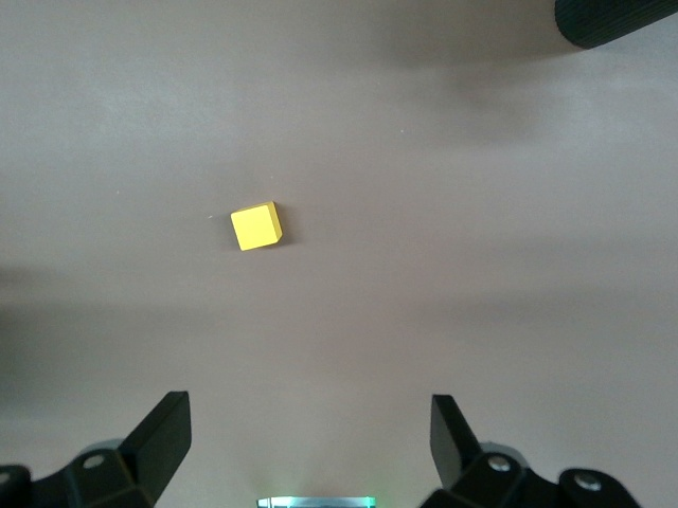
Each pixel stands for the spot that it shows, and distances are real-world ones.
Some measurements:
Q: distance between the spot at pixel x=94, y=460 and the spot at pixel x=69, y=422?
68.2 cm
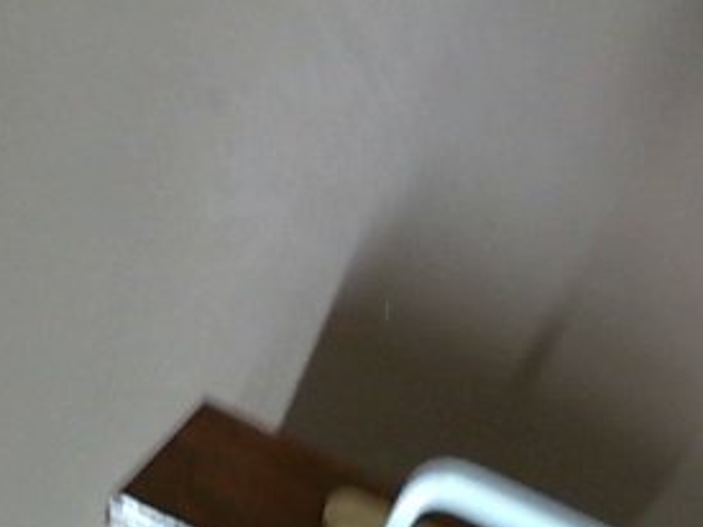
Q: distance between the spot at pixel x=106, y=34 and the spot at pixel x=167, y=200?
7.8 cm
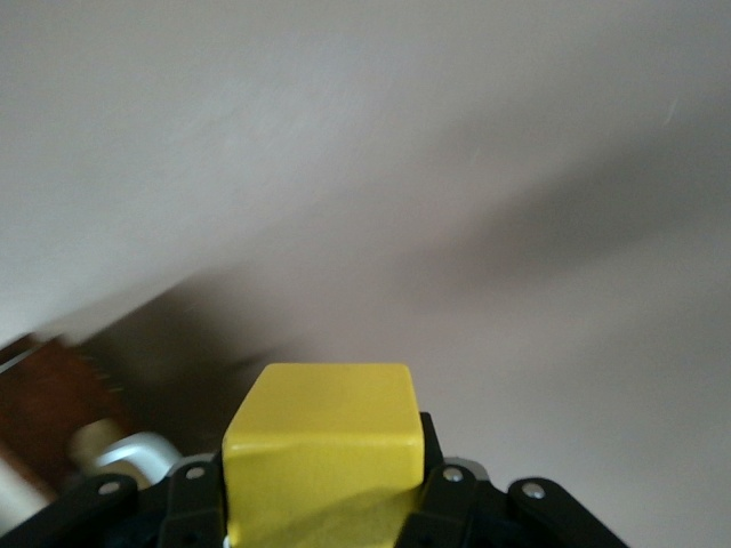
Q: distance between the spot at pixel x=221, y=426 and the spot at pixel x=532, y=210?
36.3 cm
